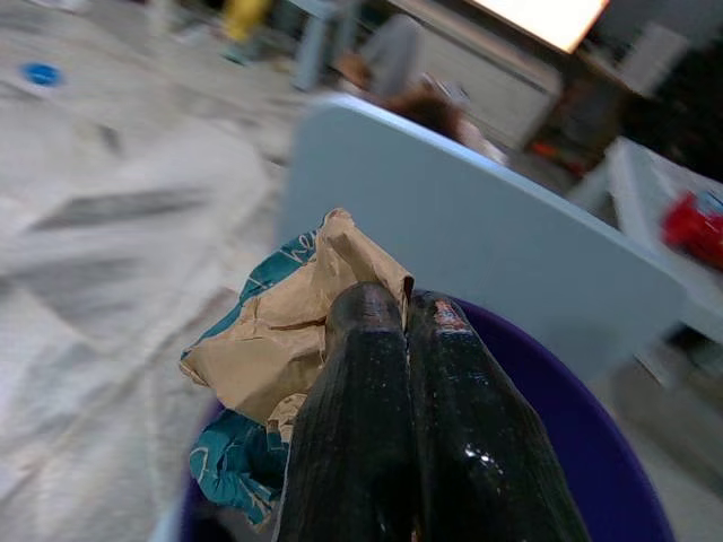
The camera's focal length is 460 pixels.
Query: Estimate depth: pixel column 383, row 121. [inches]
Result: 13.4 in
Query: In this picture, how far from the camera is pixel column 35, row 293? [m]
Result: 0.822 m
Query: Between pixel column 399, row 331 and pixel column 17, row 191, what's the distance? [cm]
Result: 111.5 cm
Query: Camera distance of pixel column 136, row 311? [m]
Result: 0.857 m
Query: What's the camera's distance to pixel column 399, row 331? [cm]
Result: 7.5 cm
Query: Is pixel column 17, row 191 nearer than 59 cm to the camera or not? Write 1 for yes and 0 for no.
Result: 0
